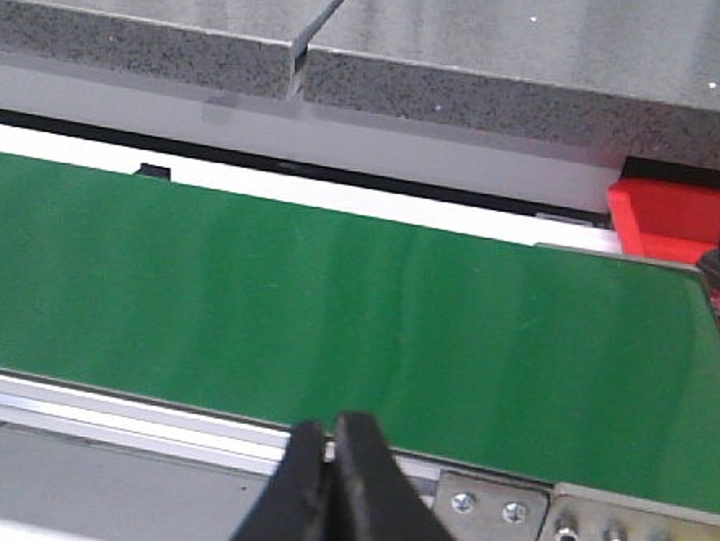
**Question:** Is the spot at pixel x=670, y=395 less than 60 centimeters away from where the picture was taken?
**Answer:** Yep.

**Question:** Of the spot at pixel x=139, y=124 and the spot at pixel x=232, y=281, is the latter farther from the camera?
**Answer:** Nope.

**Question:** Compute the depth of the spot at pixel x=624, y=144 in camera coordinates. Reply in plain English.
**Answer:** In this image, the depth of the spot at pixel x=624, y=144 is roughly 51.4 centimeters.

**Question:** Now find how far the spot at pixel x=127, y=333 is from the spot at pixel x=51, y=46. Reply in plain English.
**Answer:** In the real scene, the spot at pixel x=51, y=46 and the spot at pixel x=127, y=333 are separated by 33.8 centimeters, point to point.

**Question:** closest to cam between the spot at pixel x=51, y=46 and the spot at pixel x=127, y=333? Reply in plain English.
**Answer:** Looking at the spot at pixel x=51, y=46 and the spot at pixel x=127, y=333, what sits nearer the lens is the spot at pixel x=127, y=333.

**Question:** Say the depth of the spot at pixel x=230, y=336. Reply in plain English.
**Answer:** The spot at pixel x=230, y=336 is at a depth of 28.9 centimeters.

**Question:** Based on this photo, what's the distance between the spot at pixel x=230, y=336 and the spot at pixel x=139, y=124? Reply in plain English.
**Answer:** The distance separating the spot at pixel x=230, y=336 and the spot at pixel x=139, y=124 is roughly 33.8 centimeters.

